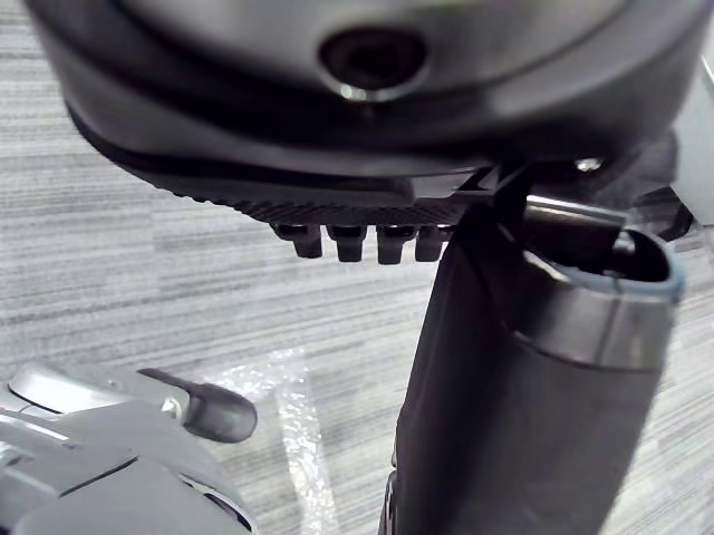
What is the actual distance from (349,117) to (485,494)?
2.54 inches

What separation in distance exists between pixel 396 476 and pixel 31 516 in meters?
0.116

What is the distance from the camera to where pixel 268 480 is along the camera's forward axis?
1.756 ft

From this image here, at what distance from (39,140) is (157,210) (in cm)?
19.4

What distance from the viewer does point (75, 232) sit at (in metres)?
0.496

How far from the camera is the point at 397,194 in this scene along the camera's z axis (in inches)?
2.60

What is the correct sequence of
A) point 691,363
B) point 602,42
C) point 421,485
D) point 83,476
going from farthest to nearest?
point 691,363 > point 83,476 > point 421,485 > point 602,42

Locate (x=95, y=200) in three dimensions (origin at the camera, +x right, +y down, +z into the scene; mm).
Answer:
(-424, -133, 508)

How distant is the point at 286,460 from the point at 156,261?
0.380 meters

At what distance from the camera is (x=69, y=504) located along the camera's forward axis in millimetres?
112

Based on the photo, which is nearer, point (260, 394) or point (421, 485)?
point (421, 485)

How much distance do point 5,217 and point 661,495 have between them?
155.0 cm

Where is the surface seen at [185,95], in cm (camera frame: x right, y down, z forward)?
(-2.7, -2.8, 4.8)

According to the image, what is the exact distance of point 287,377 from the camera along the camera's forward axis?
558 millimetres

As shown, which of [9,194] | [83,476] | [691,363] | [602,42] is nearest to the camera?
[602,42]

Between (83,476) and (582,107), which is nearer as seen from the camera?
(582,107)

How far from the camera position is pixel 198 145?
55 millimetres

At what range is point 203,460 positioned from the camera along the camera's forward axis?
224 mm

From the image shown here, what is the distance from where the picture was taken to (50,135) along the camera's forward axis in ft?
1.631

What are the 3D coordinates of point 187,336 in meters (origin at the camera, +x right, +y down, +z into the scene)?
(-0.289, 0.078, 0.524)

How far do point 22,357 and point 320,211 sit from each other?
2.015 feet

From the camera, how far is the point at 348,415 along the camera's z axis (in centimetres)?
59.0

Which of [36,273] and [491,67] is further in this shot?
[36,273]
